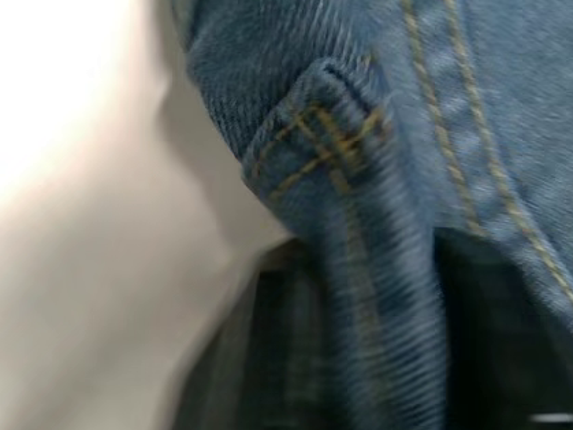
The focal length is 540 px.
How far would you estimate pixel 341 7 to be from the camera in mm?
76

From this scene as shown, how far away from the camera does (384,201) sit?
73 mm

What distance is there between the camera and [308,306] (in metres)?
0.069

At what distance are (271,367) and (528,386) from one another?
1.18 inches

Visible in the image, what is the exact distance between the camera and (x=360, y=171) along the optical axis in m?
0.073

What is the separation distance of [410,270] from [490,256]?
0.012 m

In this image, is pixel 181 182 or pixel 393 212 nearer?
pixel 393 212

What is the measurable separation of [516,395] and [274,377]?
0.092 feet

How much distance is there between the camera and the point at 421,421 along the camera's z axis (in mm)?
70

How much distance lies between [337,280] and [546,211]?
0.048 meters

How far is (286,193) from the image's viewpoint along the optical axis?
80 millimetres

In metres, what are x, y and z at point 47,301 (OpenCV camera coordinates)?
(-0.041, 0.015, 0.098)

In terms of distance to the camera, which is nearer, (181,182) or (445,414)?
(445,414)

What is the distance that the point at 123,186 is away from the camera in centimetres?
10.0

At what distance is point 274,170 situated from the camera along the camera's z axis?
0.259ft

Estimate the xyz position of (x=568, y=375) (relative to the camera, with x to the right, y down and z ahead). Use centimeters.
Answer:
(3.3, 1.9, 6.0)

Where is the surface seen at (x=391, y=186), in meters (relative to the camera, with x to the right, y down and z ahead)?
(0.015, -0.004, 0.073)

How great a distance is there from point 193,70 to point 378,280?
45mm

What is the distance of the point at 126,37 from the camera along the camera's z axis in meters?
0.100

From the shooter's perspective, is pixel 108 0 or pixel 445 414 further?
pixel 108 0
